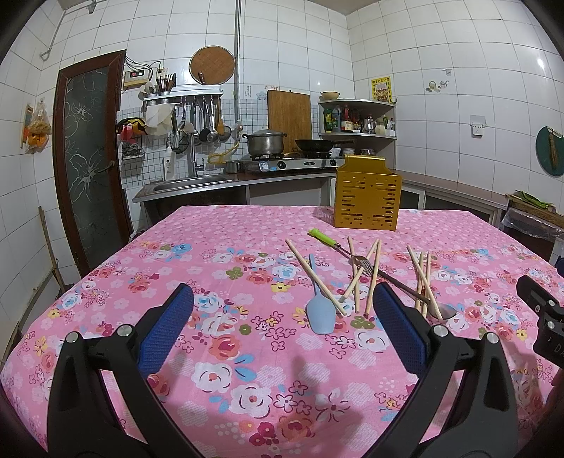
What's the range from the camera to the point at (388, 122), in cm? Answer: about 168.7 cm
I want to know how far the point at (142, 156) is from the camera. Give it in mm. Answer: about 1302 mm
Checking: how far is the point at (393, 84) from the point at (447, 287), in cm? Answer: about 213.0 cm
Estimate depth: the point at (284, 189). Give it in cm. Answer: about 136.1 cm
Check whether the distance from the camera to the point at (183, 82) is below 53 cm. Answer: no
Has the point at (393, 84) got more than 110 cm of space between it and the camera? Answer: yes
